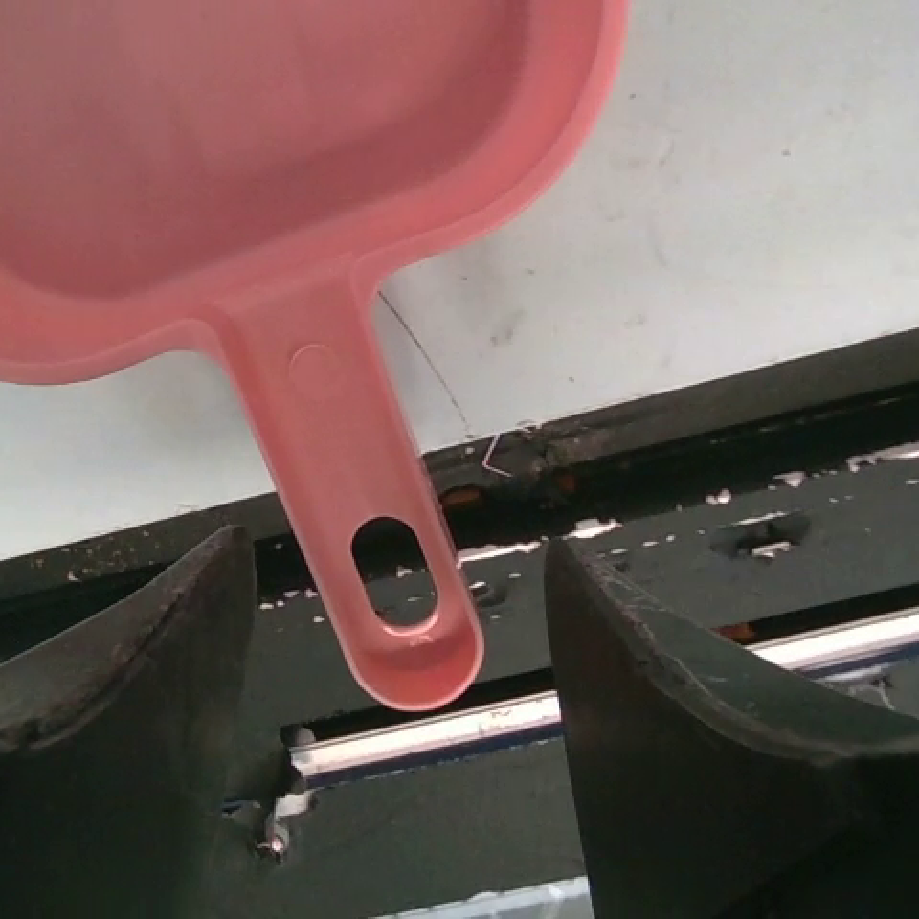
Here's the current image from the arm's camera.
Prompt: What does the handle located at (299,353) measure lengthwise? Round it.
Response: 8 cm

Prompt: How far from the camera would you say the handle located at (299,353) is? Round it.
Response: 14 cm

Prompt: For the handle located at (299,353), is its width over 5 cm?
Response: No

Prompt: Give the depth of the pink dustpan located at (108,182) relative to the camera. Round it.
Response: 16 cm

